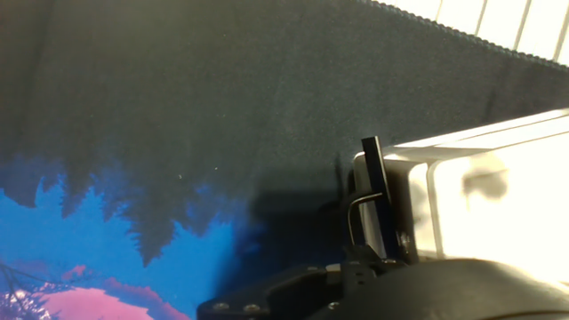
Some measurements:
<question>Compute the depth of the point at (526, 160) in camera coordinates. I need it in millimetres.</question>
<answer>213 mm</answer>
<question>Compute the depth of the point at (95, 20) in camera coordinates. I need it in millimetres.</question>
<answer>382 mm</answer>
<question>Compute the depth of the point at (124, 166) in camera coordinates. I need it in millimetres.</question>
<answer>391 mm</answer>
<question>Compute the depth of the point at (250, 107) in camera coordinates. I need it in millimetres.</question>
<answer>396 mm</answer>
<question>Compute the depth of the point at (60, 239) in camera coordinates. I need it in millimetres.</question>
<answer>389 mm</answer>
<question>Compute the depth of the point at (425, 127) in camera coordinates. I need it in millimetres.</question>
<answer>409 mm</answer>
